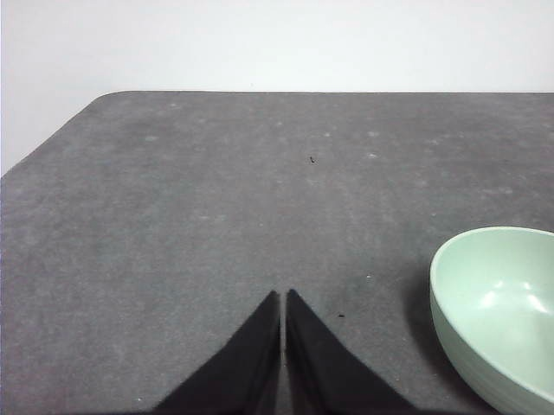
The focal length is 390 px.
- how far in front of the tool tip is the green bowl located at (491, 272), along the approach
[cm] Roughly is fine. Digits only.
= 13
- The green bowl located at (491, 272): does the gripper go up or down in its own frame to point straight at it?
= down
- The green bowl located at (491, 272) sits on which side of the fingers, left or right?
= right
